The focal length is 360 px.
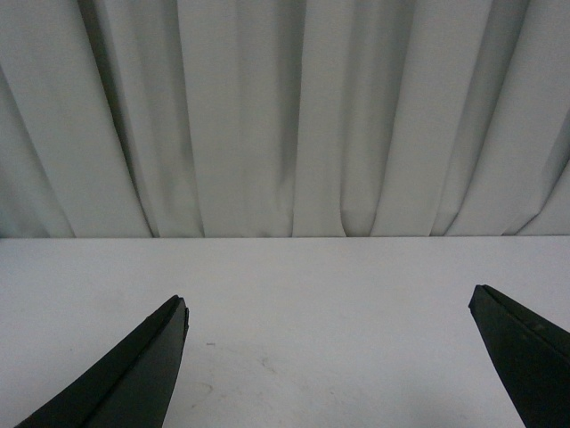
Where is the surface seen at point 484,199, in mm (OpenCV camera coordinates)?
(300, -29, 531)

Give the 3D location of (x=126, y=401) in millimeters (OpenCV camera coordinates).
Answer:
(-32, 37, 71)

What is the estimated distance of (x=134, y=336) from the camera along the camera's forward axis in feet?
0.266

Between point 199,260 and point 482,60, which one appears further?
point 199,260

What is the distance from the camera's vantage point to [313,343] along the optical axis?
1.342 ft

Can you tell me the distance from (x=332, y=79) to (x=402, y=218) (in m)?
0.248

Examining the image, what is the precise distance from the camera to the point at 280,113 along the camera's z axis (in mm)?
469

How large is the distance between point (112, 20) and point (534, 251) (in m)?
0.671

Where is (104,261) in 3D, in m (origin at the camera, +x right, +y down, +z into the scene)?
(-0.280, 0.067, 0.547)

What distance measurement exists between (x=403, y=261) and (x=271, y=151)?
258 mm

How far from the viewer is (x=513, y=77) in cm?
42.4

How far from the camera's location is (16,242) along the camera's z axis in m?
0.595

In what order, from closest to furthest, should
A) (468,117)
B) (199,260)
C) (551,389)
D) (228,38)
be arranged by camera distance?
1. (551,389)
2. (228,38)
3. (468,117)
4. (199,260)

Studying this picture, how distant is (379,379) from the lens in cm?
36.8

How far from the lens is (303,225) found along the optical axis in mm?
576

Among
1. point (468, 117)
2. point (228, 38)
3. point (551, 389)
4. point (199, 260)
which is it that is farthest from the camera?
point (199, 260)

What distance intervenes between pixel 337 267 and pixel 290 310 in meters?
0.110

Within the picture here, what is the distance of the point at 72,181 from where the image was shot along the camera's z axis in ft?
1.733

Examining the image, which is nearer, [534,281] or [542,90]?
[542,90]

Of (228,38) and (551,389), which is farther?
(228,38)

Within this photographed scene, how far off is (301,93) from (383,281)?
27.8 centimetres

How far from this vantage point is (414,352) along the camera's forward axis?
397 mm

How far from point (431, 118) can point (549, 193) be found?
0.245 m
